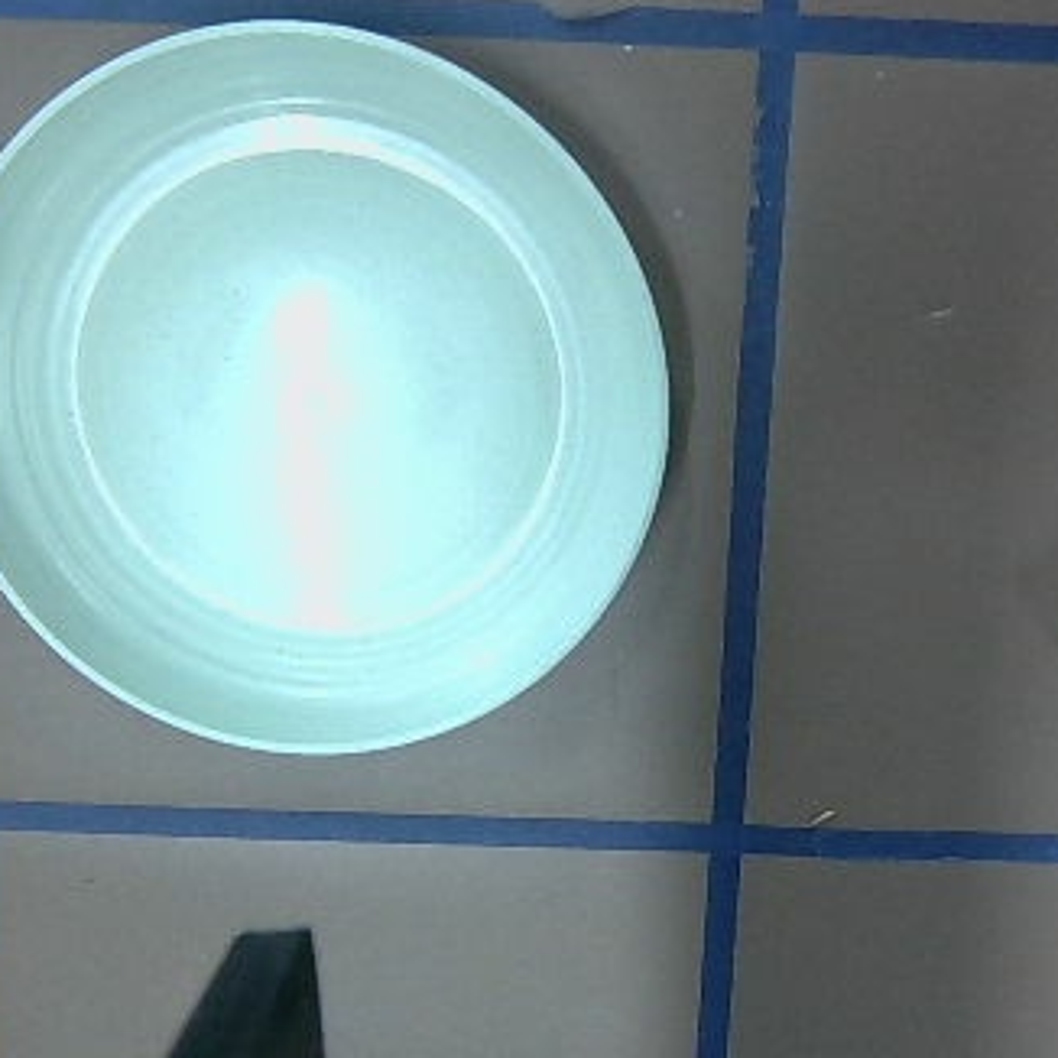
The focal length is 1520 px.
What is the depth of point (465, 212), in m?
0.41
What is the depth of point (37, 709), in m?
0.45
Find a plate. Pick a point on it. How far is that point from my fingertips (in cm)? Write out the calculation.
Where the fingertips would meet: at (774, 955), depth: about 15.9 cm
Plate: at (296, 365), depth: about 42.2 cm
Forward = object depth - fingertip depth = 42.2 - 15.9 = 26.3 cm
Right of the fingertips: about -11.4 cm
Down from the fingertips: about -10.0 cm
Straight-line distance = sqrt(forward^2 + right^2 + down^2) = sqrt(26.3^2 + (-11.4)^2 + (-10.0)^2) = 30.4 cm
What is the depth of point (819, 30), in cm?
40.8
